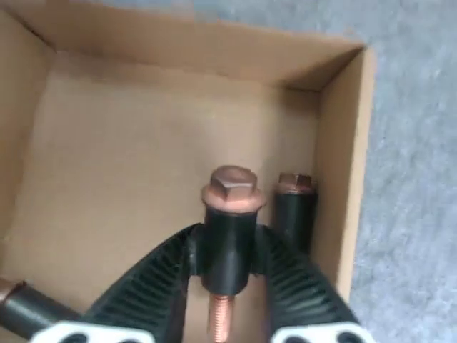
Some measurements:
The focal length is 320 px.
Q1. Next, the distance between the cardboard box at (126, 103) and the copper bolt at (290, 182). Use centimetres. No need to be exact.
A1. Somewhere around 9 centimetres.

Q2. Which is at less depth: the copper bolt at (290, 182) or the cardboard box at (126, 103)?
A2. The copper bolt is closer to the camera.

